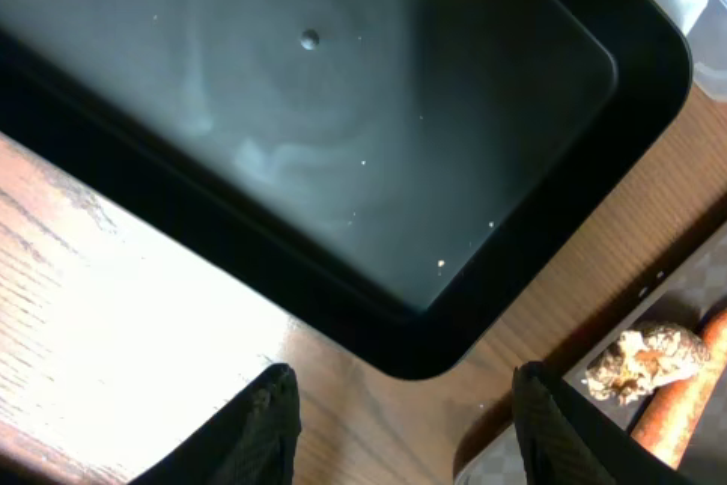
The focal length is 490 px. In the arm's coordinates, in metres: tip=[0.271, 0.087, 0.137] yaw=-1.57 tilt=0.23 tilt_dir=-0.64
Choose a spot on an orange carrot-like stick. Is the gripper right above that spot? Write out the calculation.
Orange carrot-like stick: pixel (666, 427)
Spot straight below the gripper: (362, 203)
Error right in the picture ~ 0.168 m
Error up in the picture ~ -0.129 m
Picture right, in the arm's axes = (cos(yaw), sin(yaw)) = (cos(-1.57), sin(-1.57)) = (0.001, -1.000)
Picture up, in the arm's axes = (-sin(yaw), cos(yaw)) = (1.000, 0.001)
Move = error right * picture right + error up * picture up = 0.168 * (0.001, -1.000) + (-0.129) * (1.000, 0.001) = (-0.129, -0.168) m
Target = tip + move = (0.271, 0.087) + (-0.129, -0.168) = (0.142, -0.081) m
Distance to move = sqrt((-0.129)**2 + (-0.168)**2) = 0.212 m
Lined up (within 0.02 m)? 0.212 >= 0.02, so no
